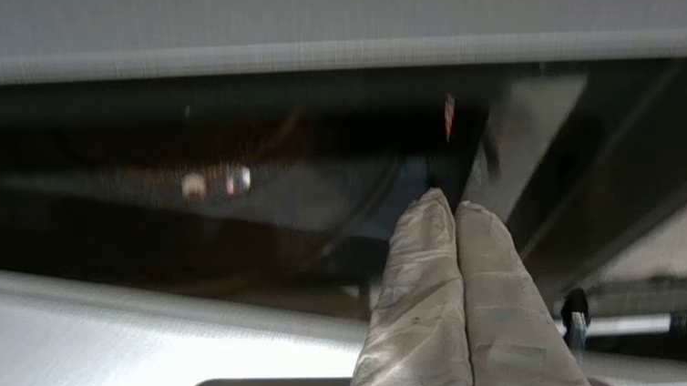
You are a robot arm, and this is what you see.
viewer distance to the spot at pixel (597, 76): 145 mm
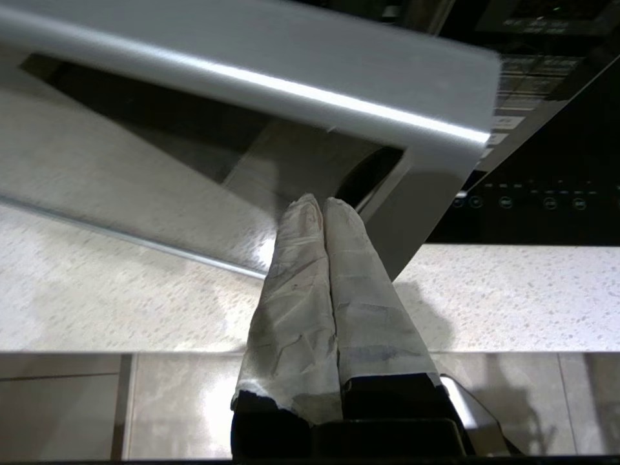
viewer distance to the spot at pixel (487, 207): 431 mm
